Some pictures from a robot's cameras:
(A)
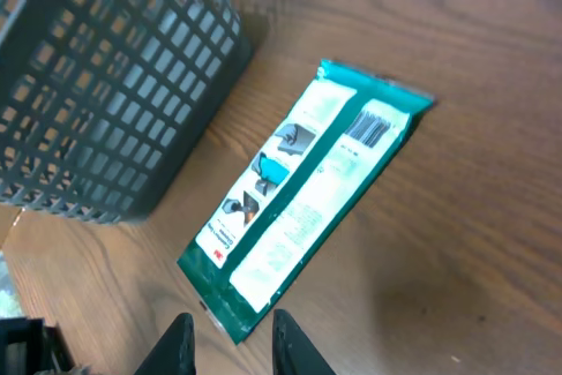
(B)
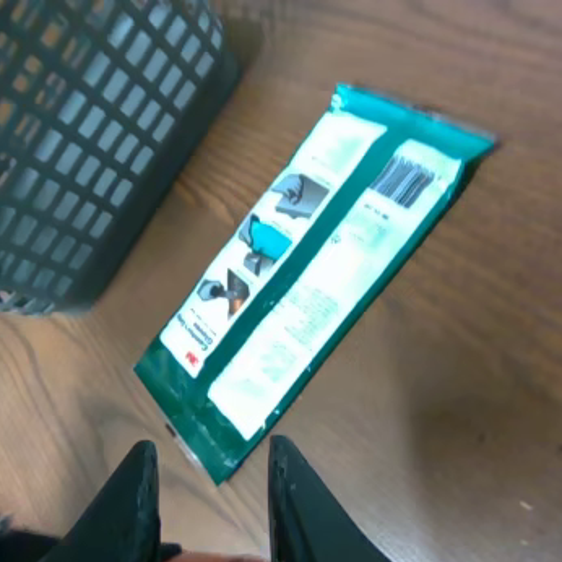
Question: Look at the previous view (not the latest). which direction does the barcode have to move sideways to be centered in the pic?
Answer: Left.

